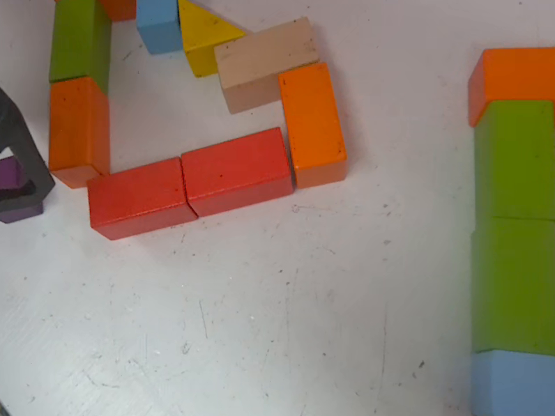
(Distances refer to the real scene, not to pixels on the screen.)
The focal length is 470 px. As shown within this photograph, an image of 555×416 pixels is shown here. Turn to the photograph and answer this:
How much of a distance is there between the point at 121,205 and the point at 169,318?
0.230 feet

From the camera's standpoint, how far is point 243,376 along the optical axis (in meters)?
0.26

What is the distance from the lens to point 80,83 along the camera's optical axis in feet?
0.99

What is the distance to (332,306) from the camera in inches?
10.75

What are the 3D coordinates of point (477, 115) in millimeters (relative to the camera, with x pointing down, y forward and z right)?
(-48, 285, 111)

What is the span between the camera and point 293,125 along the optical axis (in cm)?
27.9

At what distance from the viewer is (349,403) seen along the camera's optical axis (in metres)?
0.26

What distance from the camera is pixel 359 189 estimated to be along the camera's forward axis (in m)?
0.29

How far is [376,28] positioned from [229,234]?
0.16 m

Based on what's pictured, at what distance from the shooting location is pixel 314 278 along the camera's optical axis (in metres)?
0.28

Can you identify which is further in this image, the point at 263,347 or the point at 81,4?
the point at 81,4

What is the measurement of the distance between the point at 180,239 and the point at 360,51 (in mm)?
165

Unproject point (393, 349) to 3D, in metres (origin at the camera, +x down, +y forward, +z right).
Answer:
(0.074, 0.263, 0.062)

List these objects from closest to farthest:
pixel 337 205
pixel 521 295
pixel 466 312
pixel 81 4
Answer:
pixel 521 295
pixel 466 312
pixel 337 205
pixel 81 4

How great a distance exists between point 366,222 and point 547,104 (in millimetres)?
108

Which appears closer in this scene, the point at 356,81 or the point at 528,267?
the point at 528,267

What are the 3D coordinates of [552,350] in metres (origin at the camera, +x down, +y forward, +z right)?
(0.063, 0.230, 0.126)

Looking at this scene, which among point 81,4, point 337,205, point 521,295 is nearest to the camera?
point 521,295

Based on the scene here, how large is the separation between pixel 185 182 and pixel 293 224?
0.07 meters

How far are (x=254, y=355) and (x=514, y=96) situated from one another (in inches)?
7.61

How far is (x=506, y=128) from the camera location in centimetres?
26.6

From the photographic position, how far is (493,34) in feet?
1.05

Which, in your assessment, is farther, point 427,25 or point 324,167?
point 427,25
